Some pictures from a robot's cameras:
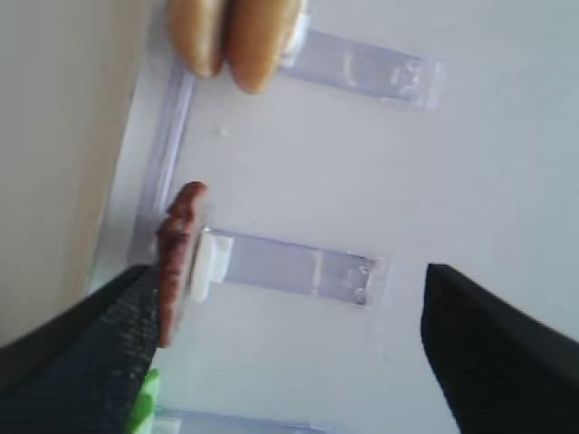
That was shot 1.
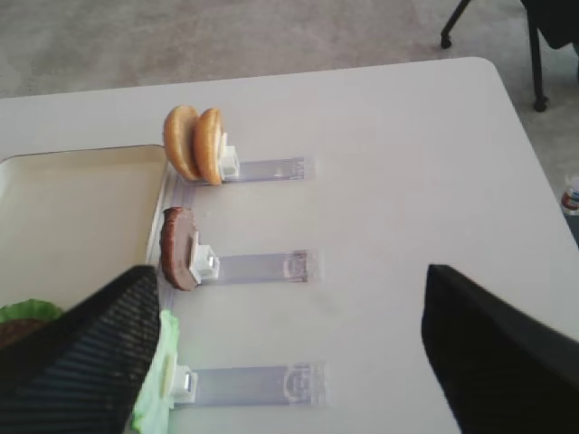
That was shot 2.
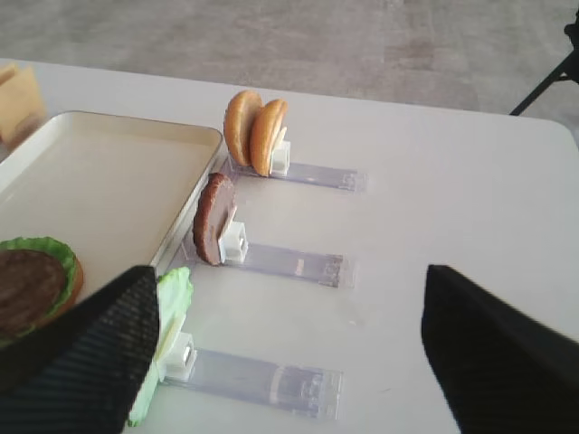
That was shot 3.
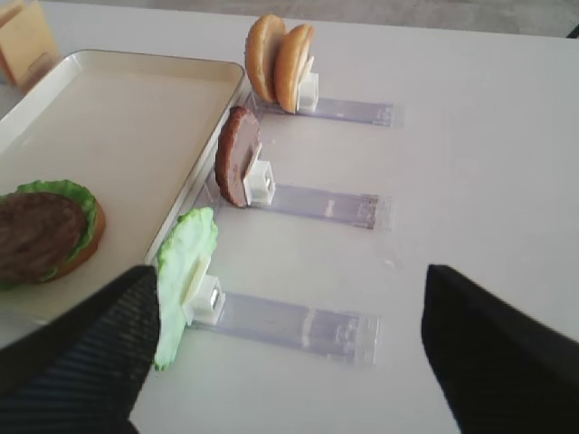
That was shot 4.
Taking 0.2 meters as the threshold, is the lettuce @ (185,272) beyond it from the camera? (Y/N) Y.
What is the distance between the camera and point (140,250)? 0.402 meters.
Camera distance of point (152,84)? 0.571 meters.
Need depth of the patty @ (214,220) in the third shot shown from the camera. 0.412 meters.
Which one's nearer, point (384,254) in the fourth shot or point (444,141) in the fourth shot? Point (384,254) in the fourth shot.
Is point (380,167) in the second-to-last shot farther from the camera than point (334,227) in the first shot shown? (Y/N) Y.
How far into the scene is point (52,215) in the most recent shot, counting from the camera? 0.384 meters.
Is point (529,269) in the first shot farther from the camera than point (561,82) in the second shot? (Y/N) N.
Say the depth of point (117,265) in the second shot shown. 0.523 meters.
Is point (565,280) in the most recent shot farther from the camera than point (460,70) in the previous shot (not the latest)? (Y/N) N.
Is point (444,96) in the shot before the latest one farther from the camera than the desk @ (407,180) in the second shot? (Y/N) Y.
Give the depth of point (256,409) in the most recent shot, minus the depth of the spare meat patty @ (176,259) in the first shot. 0.103 meters.
